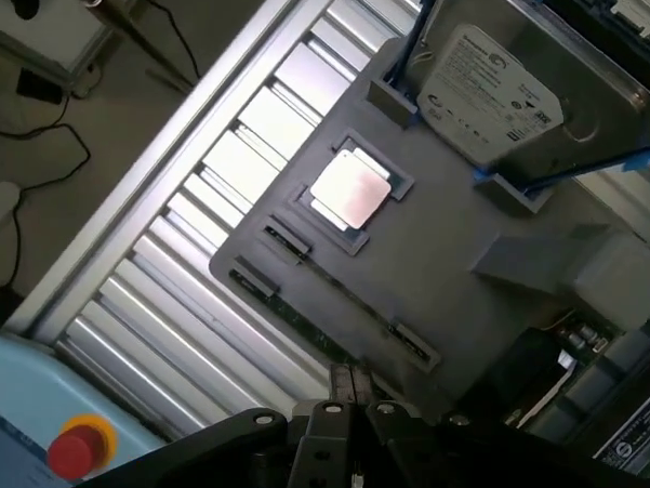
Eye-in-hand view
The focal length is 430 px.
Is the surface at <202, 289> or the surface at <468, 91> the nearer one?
the surface at <468, 91>

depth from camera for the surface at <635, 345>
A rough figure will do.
approximately 0.30 m

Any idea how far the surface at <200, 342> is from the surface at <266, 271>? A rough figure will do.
approximately 0.07 m

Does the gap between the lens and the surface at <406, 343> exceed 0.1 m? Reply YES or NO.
YES

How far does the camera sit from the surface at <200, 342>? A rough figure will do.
approximately 0.31 m

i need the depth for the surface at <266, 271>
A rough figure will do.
approximately 0.29 m

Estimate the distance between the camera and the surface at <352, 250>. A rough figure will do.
approximately 0.28 m

